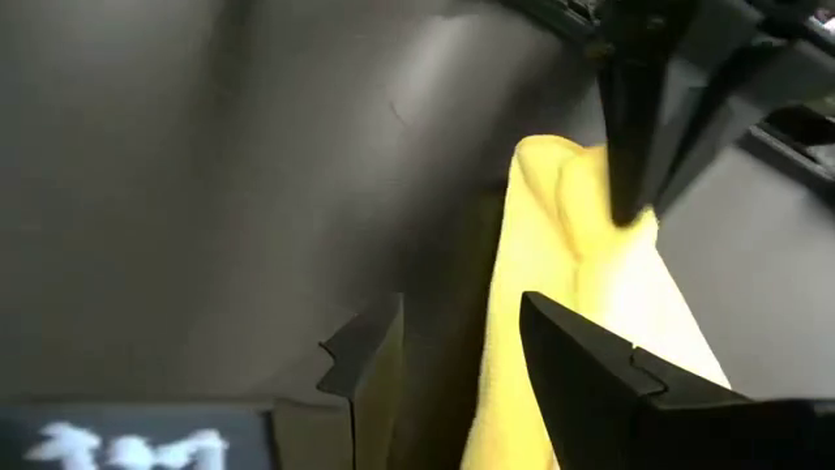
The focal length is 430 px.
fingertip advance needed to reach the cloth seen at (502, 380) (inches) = 1.0
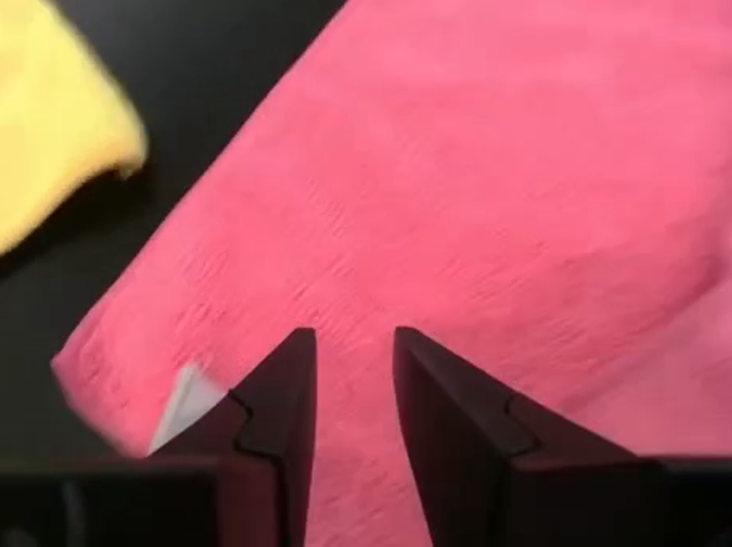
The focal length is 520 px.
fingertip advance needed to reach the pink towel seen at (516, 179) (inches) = 2.3
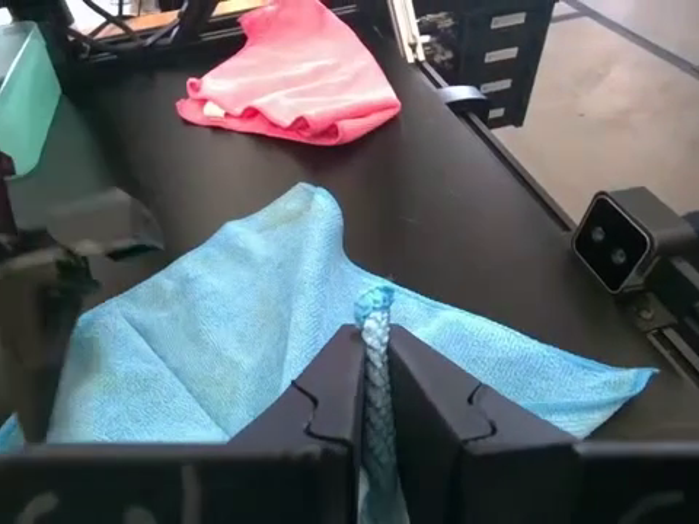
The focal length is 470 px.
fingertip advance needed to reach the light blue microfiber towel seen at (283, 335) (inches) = 5.5
